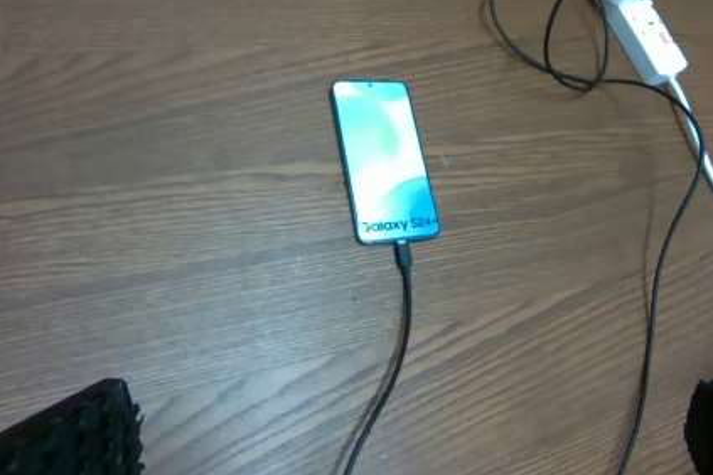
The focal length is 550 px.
(1) How far left or right should I steer the arm to line up with the phone at (393, 206) (cm)? Use a full sentence.
Solution: Centering the tool tip on the phone at (393, 206) calls for a sideways translation of 0.9 centimetres to the left.
(2) How far does the arm still need to advance before the fingertips are even with the phone at (393, 206) (cm)? Use a full sentence.
Solution: The forward distance from the fingertips along the gripper's axis to the phone at (393, 206) is 36.1 centimetres.
